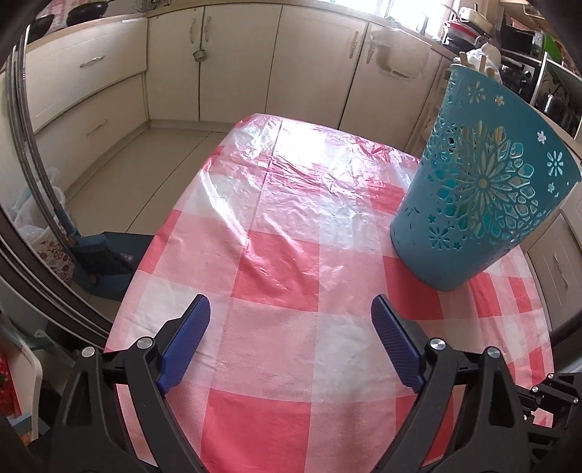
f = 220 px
The point at (325, 285) sits 5.9 in from the camera.
Along the camera's viewing axis, the point at (235, 66) is 31.9 in out.
The 3D distance between the point at (235, 66) and the point at (253, 130) comes to 34.7 in.
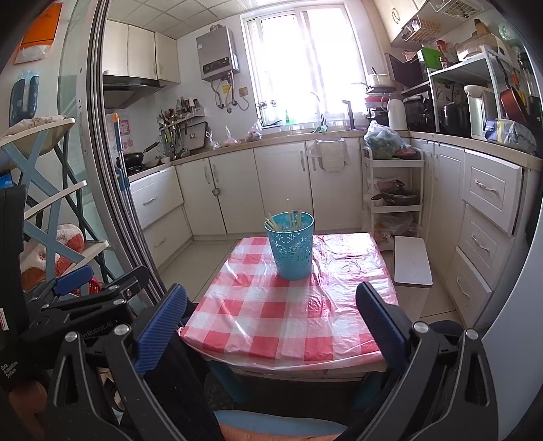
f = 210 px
The point at (125, 252) sits 21.0 in from the camera.
Along the camera's viewing axis, the point at (277, 323) is 17.1 in out.
The 3D distance between the point at (318, 370) and the point at (415, 214) comes to 49.9 in.
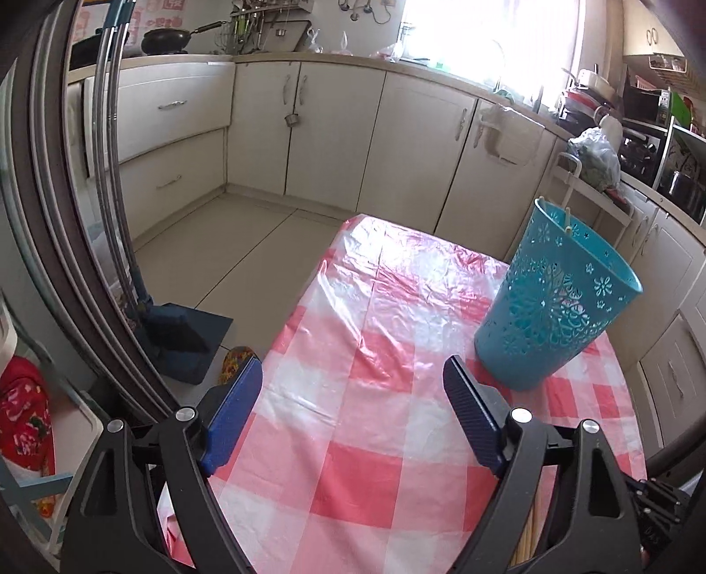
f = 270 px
The point at (310, 77) sits 34.9 in from the camera.
Along the camera's viewing axis, the point at (454, 258) is 15.5 in out.
The 3D distance between the point at (327, 68) and the point at (222, 321) comes to 41.2 in.
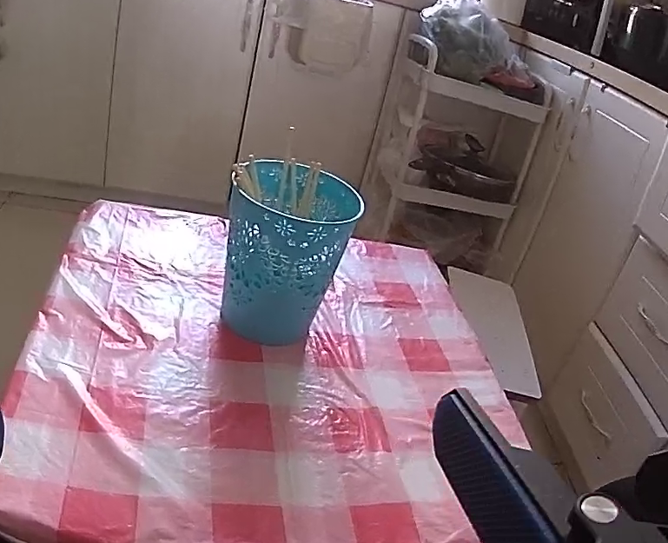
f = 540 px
The point at (420, 246) sits 57.2 in from the camera.
Along the camera's viewing axis, the point at (610, 321) is 40.1 in out.
The 3D distance between the point at (368, 456) and the point at (469, 454) comes to 14.9 in.
